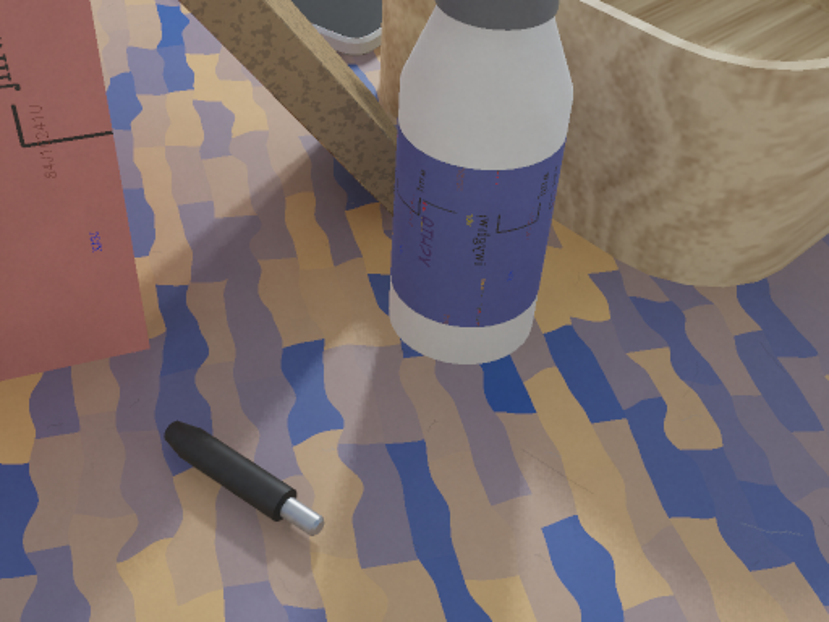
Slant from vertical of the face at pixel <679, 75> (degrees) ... 0
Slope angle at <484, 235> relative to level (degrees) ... 90
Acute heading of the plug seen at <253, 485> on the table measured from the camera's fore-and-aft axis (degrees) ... 57
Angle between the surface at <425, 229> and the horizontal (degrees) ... 90
